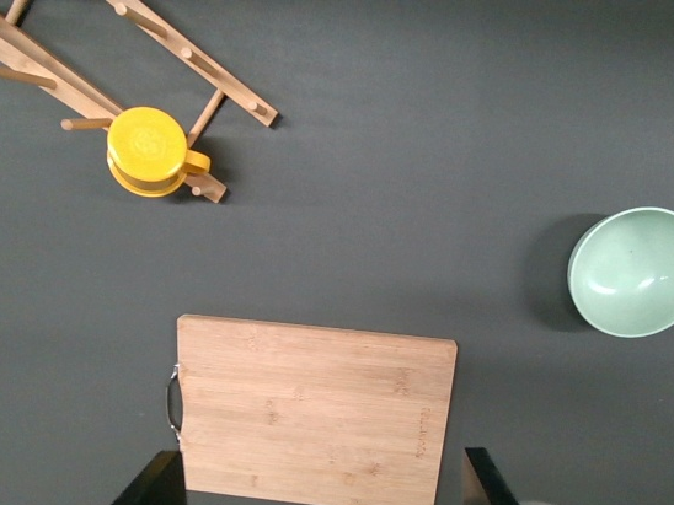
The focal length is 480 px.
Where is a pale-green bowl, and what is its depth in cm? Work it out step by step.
Location: (638, 269)
Endpoints: (611, 217), (667, 328)
Span in the image = √((667 − 611)² + (328 − 217)²) = 124 px
Actual span ≈ 12.8 cm
Depth = focal length × actual span / span in the image = 480 × 12.8 / 124 = 49.5 cm
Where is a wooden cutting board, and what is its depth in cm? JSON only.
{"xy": [315, 411], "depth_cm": 57.8}
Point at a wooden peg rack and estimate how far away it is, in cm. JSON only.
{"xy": [212, 74], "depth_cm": 46.4}
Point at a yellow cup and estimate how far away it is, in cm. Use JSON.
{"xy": [150, 150], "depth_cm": 42.5}
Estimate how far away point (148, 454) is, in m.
0.62
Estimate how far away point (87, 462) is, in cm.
63.3
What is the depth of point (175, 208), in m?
0.54
